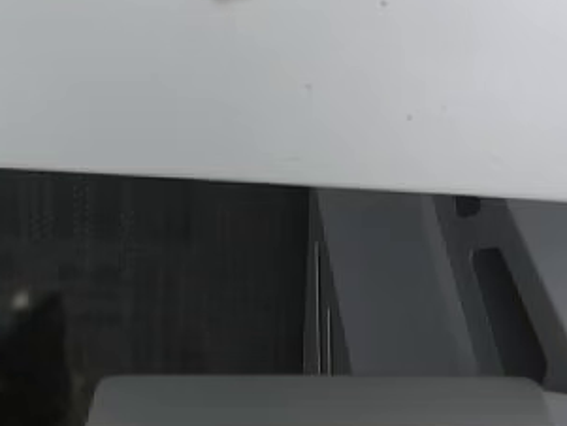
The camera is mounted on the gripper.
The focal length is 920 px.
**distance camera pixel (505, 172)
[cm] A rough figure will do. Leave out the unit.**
23

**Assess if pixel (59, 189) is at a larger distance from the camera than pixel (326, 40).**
Yep.

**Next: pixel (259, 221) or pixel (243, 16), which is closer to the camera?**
pixel (243, 16)

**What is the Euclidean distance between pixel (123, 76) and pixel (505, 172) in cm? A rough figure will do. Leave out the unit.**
10

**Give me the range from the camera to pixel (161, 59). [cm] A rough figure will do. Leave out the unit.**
22

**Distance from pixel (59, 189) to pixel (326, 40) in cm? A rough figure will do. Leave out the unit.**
85

